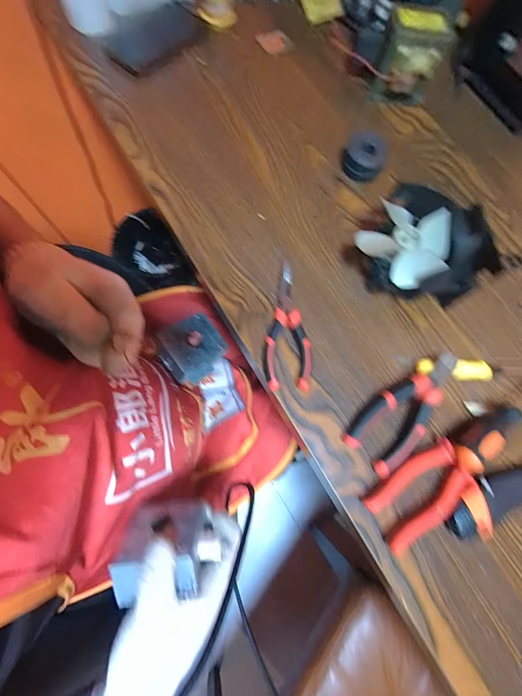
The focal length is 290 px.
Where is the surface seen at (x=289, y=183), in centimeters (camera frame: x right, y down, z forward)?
(3.9, -22.9, 40.3)

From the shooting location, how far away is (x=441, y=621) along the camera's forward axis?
0.283m

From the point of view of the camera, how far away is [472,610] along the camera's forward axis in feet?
0.938

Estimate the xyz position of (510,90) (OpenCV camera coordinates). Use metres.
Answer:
(0.373, -0.386, 0.433)

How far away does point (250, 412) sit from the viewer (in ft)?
1.689

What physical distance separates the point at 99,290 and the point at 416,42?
19.18 inches

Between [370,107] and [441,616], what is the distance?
643 millimetres

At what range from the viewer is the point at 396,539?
0.923 ft

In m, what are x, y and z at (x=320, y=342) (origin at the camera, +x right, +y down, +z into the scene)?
(0.072, -0.007, 0.348)

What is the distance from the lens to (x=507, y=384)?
0.340 meters

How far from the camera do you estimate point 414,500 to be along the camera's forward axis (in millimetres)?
307

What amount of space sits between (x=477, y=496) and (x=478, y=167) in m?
0.437

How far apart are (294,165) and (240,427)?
0.411 m

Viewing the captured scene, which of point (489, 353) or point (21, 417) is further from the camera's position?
point (489, 353)

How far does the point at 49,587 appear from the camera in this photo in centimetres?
19.3

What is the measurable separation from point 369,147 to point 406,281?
0.668 feet

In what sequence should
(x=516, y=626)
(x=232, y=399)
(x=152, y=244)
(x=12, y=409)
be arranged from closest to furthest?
(x=12, y=409) < (x=516, y=626) < (x=232, y=399) < (x=152, y=244)

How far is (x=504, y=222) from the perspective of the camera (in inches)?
15.27

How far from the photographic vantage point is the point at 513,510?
30.7 centimetres

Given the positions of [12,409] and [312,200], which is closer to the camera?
[12,409]

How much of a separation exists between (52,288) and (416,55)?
1.688ft

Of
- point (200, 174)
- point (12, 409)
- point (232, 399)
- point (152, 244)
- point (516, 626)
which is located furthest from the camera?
point (152, 244)
